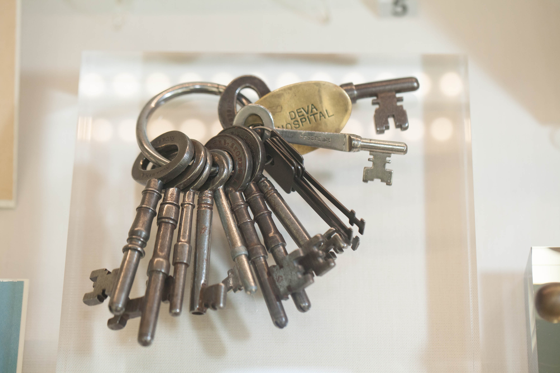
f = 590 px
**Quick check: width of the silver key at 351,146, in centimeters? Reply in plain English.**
Edge to edge, the silver key at 351,146 spans 2.2 cm.

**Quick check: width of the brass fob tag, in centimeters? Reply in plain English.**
Edge to edge, the brass fob tag spans 3.6 cm.

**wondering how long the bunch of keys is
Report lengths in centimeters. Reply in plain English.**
The estimated length of the bunch of keys is 18.1 cm.

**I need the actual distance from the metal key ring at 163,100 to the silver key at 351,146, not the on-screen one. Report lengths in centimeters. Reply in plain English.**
Taking depth into account, the metal key ring at 163,100 and the silver key at 351,146 are 10.3 cm apart.

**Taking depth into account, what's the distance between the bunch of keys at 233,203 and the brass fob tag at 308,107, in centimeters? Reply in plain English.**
Taking depth into account, the bunch of keys at 233,203 and the brass fob tag at 308,107 are 6.6 cm apart.

